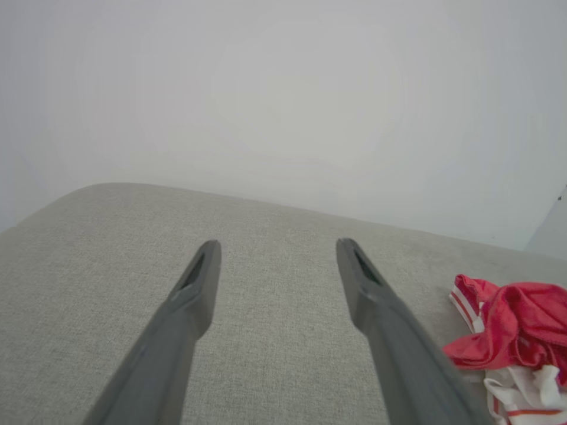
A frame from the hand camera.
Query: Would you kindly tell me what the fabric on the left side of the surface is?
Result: The fabric is on the right side, not the left.
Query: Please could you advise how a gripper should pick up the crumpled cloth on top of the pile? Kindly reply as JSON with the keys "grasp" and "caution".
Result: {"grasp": "Pinch a raised fold from above and lift slowly", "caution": "Avoid catching the fabric underneath"}
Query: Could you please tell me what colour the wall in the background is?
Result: White or very pale grey
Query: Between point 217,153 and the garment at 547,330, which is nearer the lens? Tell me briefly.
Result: The garment at 547,330 is the nearer one.
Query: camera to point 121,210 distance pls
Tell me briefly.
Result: 41.6 centimetres or so.
